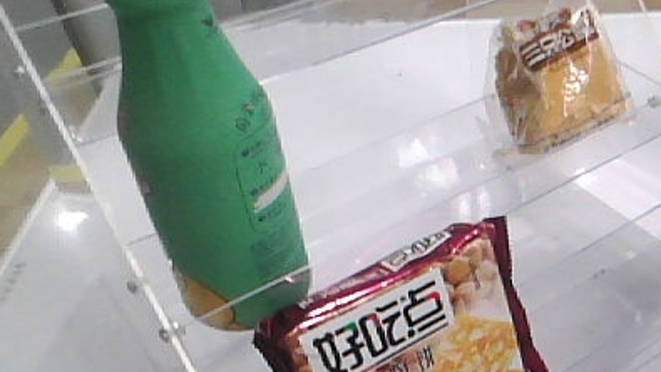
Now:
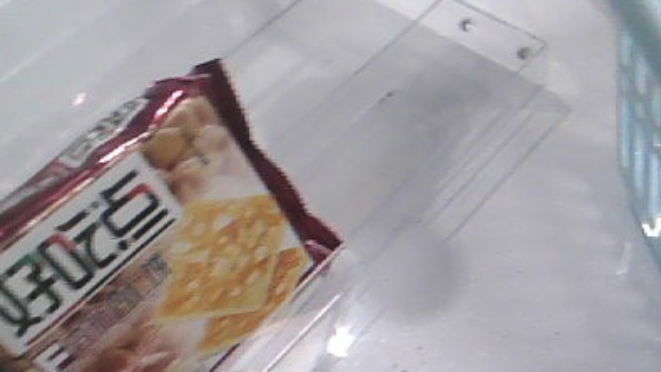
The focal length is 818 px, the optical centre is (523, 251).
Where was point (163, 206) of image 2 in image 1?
[443, 312]
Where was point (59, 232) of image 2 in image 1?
[376, 312]
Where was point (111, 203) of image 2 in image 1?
[413, 300]
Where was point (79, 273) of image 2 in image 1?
[379, 346]
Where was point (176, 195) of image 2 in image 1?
[453, 306]
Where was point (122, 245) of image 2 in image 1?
[411, 333]
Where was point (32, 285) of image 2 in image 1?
[349, 345]
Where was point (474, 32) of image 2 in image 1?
out of view
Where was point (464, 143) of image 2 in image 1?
[659, 323]
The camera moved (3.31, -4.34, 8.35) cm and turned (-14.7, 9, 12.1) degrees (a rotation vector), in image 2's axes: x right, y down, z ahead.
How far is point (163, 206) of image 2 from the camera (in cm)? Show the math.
Same point in image 1: (443, 312)
Lens distortion: small
With the camera's turn undone = (443, 312) rotated by (14.7, -9, -12.1) degrees = (301, 131)
Disparity in x = 301 - 163 = 138 px
Pixels from centre = 301 - 523 = -222 px
Depth = (focal length × move right - pixels from centre × move ahead) / disparity = (818 × 3.31 - (-222) × 8.35) / 138 = (2707.58 - (-1853.7)) / 138 = 4561.28 / 138 = 33.1 cm
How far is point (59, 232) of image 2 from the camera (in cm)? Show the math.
Same point in image 1: (376, 312)
Lens distortion: small
With the camera's turn undone = (376, 312) rotated by (14.7, -9, -12.1) degrees = (231, 145)
Disparity in x = 231 - 59 = 172 px
Pixels from centre = 231 - 523 = -292 px
Depth = (focal length × move right - pixels from centre × move ahead) / disparity = (818 × 3.31 - (-292) × 8.35) / 172 = (2707.58 - (-2438.2)) / 172 = 5145.78 / 172 = 29.9 cm
